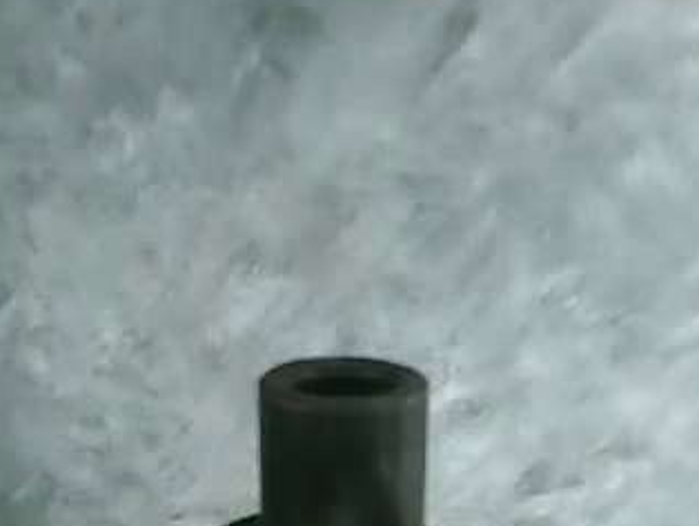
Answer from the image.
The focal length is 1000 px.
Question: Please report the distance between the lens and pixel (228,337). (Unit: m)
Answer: It's 0.229 meters away.

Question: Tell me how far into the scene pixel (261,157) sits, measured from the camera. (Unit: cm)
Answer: About 22.3 centimeters from the camera.

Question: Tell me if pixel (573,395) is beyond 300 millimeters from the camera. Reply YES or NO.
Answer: NO.

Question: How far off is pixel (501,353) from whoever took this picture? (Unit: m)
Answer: About 0.233 meters from the camera.

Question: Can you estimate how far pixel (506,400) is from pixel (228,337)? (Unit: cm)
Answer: Approximately 6.7 centimeters.

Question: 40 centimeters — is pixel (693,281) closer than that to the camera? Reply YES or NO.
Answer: YES.

